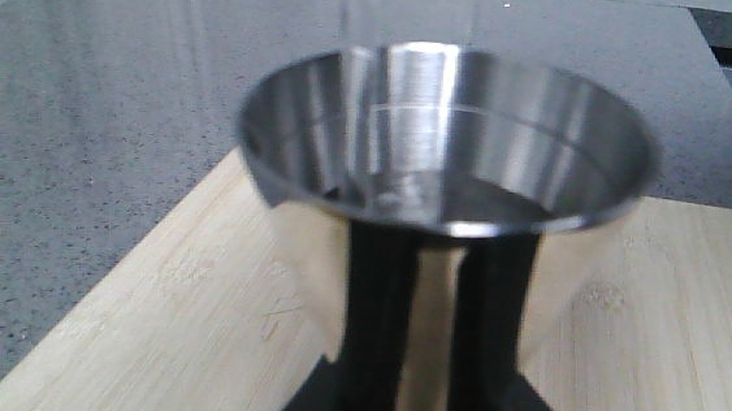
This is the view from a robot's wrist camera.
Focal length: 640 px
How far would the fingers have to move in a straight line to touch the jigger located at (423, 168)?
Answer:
Close to 4.2 centimeters.
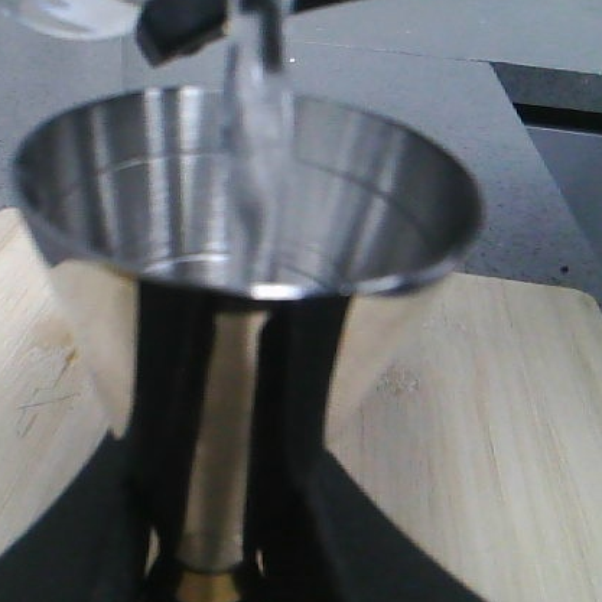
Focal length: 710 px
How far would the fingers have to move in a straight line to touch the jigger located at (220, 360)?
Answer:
Close to 6.3 centimeters.
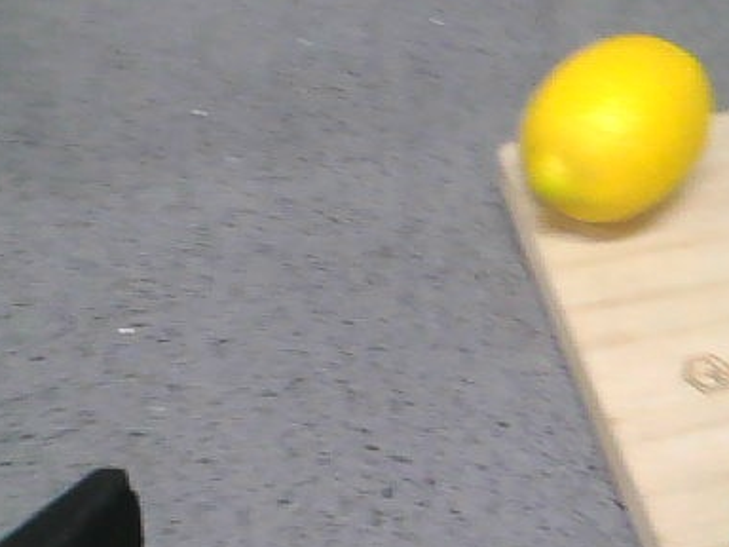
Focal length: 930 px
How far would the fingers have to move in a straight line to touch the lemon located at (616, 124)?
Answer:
Close to 23.8 centimeters.
